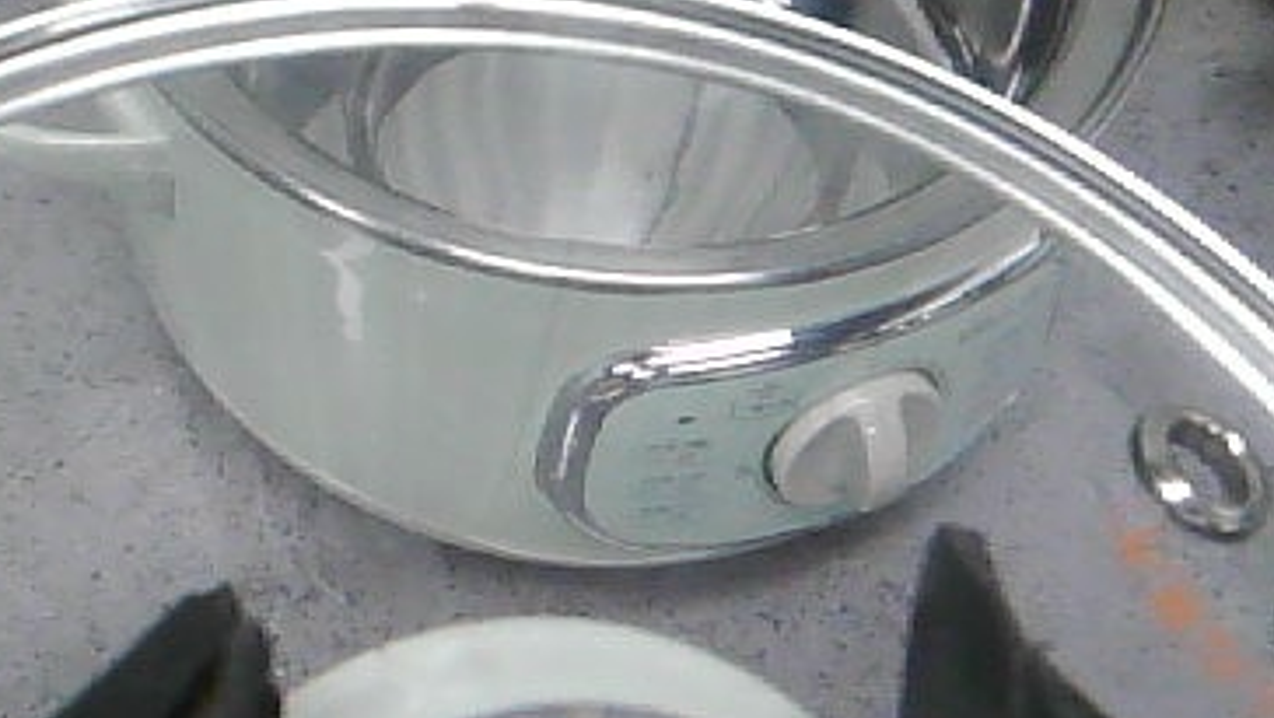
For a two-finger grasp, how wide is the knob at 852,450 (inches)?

1.5 in

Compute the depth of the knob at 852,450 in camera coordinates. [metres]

0.349 m

